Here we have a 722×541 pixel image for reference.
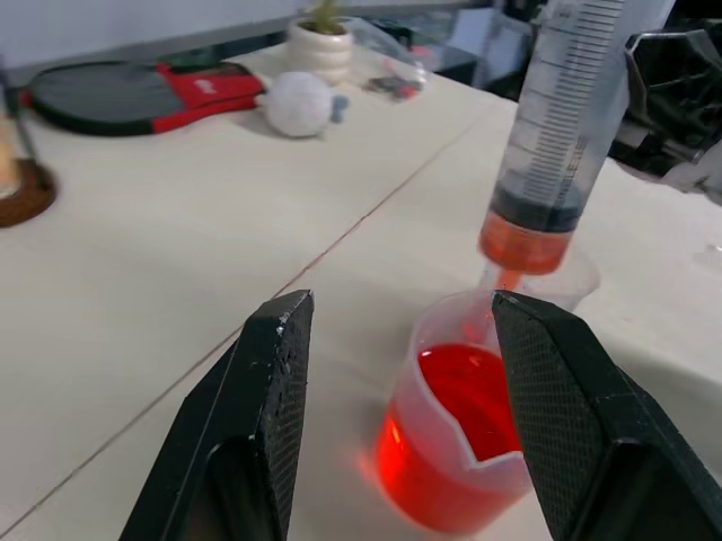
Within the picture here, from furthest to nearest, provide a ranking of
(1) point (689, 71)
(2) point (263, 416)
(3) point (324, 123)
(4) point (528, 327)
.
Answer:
(3) point (324, 123) > (1) point (689, 71) > (4) point (528, 327) > (2) point (263, 416)

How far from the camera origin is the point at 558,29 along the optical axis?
0.565 feet

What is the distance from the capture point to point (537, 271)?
0.745ft

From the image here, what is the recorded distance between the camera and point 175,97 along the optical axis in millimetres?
535

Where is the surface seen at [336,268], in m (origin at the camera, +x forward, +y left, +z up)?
(0.385, 0.022, 0.003)

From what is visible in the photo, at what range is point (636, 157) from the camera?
208mm

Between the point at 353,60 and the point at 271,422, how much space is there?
0.74 meters

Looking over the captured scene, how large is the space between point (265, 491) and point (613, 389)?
0.05 meters

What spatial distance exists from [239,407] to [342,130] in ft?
1.83

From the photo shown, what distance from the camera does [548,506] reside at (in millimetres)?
73

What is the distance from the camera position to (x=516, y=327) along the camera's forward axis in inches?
3.54

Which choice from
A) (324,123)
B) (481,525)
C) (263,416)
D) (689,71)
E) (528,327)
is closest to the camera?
(263,416)

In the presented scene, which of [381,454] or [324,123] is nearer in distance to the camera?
[381,454]

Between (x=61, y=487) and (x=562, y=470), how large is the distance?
0.26m

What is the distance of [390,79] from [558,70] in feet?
1.90

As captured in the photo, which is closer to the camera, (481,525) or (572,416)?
(572,416)

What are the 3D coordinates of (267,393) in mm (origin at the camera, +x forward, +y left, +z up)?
(63, 13, -17)

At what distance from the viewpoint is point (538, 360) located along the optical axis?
7.7 cm

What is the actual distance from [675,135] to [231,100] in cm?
50.3

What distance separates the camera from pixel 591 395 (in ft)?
0.20

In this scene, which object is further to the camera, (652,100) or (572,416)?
(652,100)

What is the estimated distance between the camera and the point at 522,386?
0.278 feet

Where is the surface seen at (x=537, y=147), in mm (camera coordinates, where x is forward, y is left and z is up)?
(198, -78, 56)
